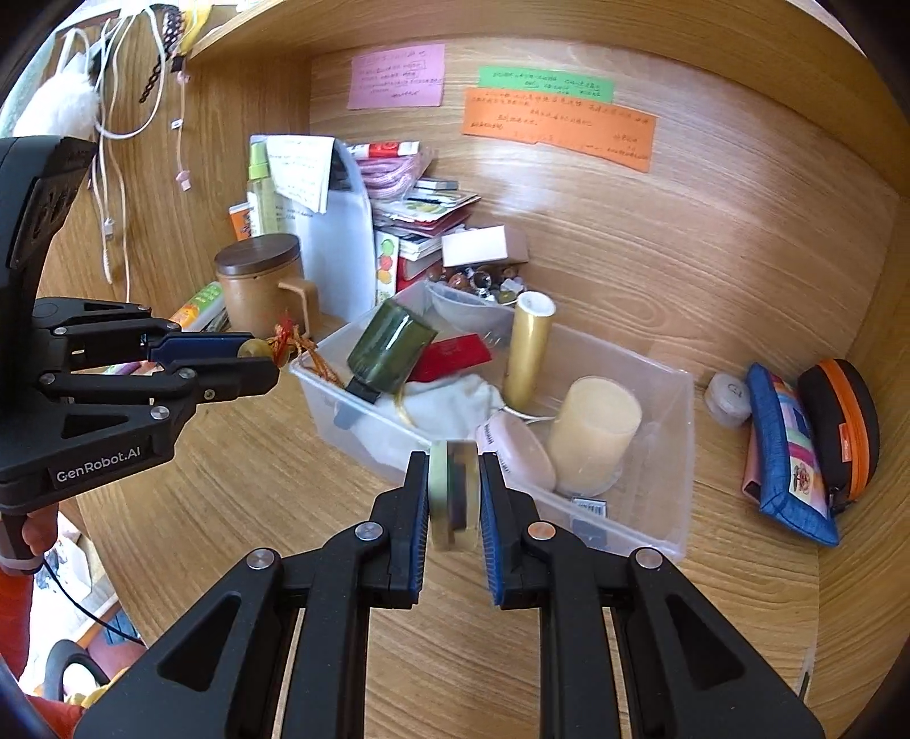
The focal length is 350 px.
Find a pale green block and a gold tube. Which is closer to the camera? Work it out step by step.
Pale green block: pixel (453, 494), depth: about 10.0 cm
Gold tube: pixel (525, 353), depth: about 24.2 cm
Depths: 10.0 < 24.2
Closer: pale green block
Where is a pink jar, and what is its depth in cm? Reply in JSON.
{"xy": [521, 447], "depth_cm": 20.1}
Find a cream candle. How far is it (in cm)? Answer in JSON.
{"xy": [591, 435], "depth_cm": 20.1}
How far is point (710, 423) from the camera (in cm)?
30.2
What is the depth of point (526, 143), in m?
0.312
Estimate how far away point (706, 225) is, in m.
0.262
